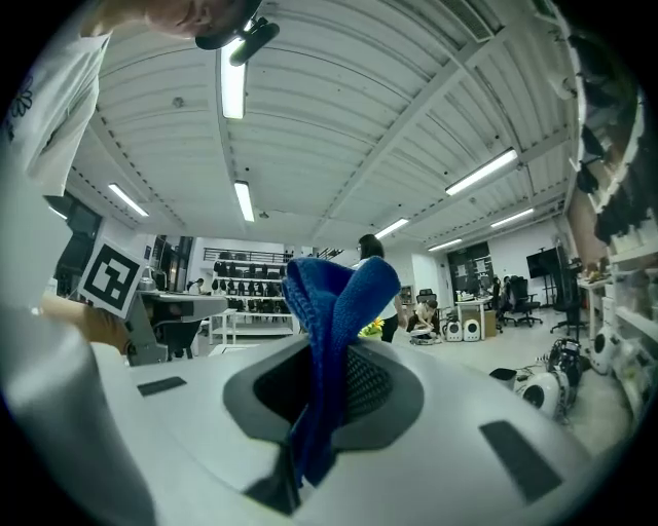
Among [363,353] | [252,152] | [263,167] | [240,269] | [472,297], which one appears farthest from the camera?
[240,269]

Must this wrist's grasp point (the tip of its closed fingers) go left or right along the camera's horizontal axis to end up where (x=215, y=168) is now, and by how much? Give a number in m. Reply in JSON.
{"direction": "left", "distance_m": 1.730}

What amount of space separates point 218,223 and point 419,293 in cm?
533.1

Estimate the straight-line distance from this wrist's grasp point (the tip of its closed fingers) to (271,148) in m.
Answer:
2.338

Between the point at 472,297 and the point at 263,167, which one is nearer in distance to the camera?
the point at 263,167

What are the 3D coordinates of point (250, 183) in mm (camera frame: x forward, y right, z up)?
(2317, -1354, 1294)

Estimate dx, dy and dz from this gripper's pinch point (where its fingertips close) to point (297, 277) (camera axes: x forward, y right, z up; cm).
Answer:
(0.2, -1.6, 4.0)

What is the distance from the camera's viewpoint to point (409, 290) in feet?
14.756

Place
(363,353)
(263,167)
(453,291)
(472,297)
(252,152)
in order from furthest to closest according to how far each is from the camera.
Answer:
1. (453,291)
2. (472,297)
3. (263,167)
4. (252,152)
5. (363,353)

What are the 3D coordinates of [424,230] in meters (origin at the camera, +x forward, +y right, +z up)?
(3.993, 2.688, 0.818)

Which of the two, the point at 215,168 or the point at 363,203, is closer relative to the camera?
the point at 215,168

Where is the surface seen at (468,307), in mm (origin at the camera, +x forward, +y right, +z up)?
(2363, 2708, -951)

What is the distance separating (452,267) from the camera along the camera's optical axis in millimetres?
4530

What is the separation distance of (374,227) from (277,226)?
258.7 centimetres

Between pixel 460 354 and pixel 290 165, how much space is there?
3.800 metres

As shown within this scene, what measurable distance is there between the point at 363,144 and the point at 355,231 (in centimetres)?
266.2

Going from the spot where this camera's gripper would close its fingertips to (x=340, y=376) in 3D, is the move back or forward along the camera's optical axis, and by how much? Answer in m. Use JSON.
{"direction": "back", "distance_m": 0.021}

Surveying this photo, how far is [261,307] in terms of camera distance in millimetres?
3400

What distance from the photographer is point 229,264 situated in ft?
10.989

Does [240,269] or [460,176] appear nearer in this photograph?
[460,176]

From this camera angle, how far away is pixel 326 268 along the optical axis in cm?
11.1

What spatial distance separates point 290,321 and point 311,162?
3535mm

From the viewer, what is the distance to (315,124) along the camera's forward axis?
4.739 ft

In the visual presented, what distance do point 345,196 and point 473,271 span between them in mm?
4653

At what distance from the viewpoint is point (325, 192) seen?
8.930 feet

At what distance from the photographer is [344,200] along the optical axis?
2.678 meters

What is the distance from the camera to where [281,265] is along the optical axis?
3762mm
